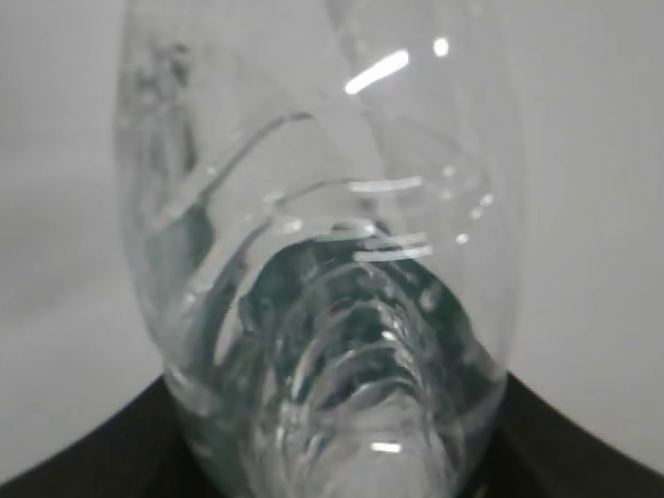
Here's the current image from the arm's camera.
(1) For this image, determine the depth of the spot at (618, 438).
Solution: Approx. 43.8 cm.
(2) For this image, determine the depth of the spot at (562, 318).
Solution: Approx. 41.2 cm.
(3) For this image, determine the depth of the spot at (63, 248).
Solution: Approx. 23.0 cm.
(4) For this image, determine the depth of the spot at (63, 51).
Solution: Approx. 25.1 cm.
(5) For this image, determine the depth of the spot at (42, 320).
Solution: Approx. 21.6 cm.
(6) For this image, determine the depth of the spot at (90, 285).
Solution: Approx. 23.7 cm.
